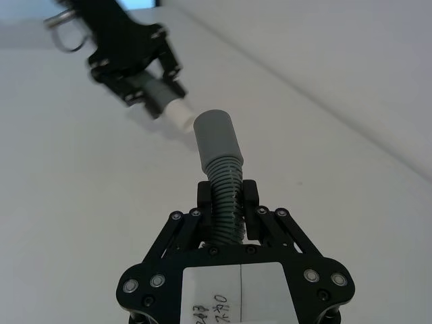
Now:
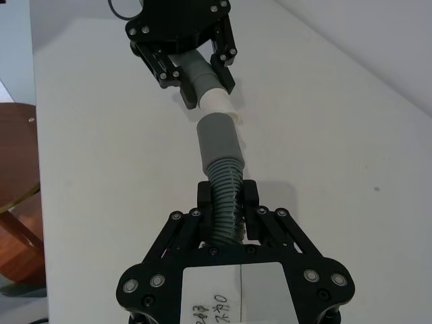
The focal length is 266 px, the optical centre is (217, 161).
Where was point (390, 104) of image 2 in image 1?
[306, 112]
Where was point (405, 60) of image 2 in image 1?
[313, 75]
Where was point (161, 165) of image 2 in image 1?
[106, 182]
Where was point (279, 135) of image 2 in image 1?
hidden
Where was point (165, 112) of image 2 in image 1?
[105, 132]
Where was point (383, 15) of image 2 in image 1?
[292, 40]
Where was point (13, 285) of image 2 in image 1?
out of view
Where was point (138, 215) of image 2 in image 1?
[85, 233]
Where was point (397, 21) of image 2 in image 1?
[303, 45]
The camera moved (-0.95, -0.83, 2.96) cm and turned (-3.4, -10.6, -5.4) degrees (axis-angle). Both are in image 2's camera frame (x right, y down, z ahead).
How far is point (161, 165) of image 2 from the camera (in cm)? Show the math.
In image 1: (106, 182)
Lens distortion: small
Corrected for the turn = (106, 182) rotated by (3.4, 10.6, 5.4) degrees = (160, 158)
Shift in y = 158 − 165 = -7 px, too small to triangulate
Depth ≈ 31.6 cm
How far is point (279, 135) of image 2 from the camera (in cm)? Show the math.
In image 1: hidden, so can't triangulate
Depth ≈ 33.7 cm
